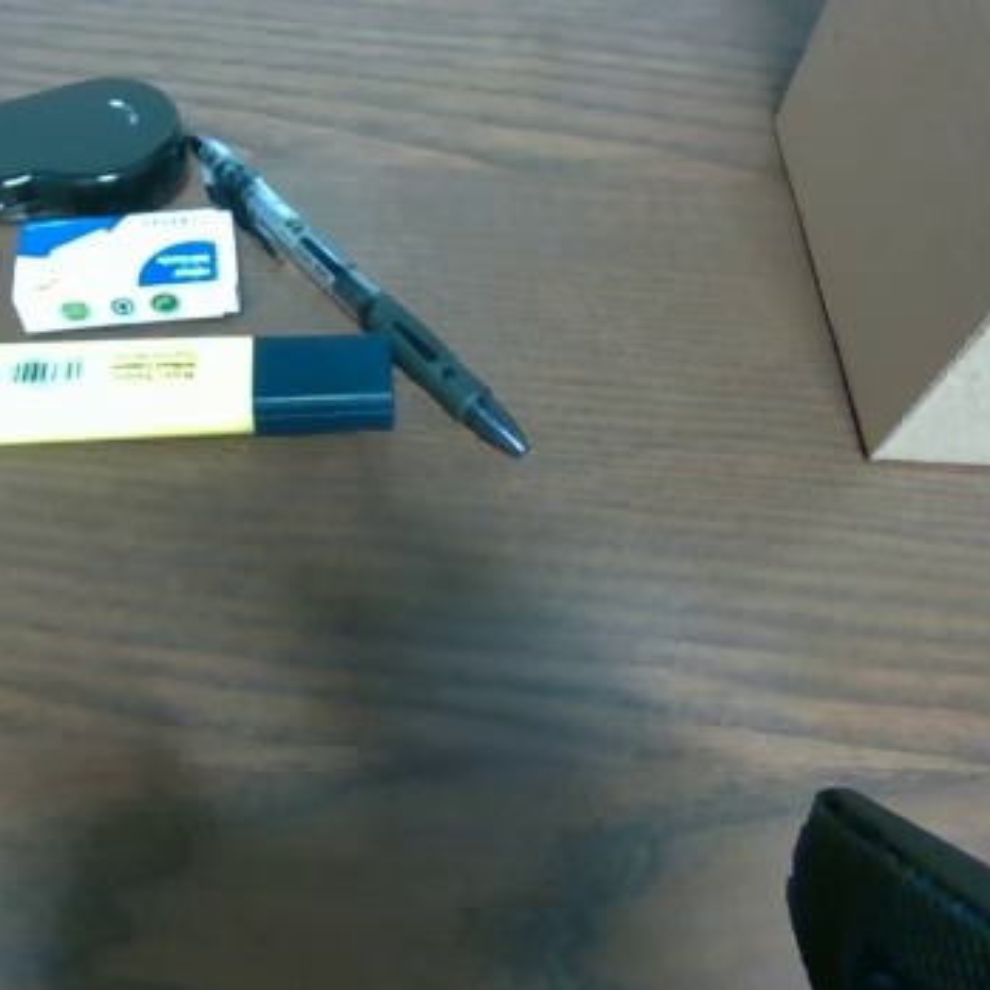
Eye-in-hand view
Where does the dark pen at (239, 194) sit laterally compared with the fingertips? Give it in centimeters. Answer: left 3.5 centimeters
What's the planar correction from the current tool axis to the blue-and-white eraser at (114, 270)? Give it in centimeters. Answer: left 6.3 centimeters, up 2.5 centimeters
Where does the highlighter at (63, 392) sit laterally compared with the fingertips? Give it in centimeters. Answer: left 7.0 centimeters
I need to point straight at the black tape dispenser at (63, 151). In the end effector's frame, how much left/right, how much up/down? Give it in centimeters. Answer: left 8.3 centimeters, up 5.0 centimeters
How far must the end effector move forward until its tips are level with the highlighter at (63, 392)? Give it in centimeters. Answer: approx. 13.4 centimeters
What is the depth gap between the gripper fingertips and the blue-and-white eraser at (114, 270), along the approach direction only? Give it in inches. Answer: approx. 6.5 inches
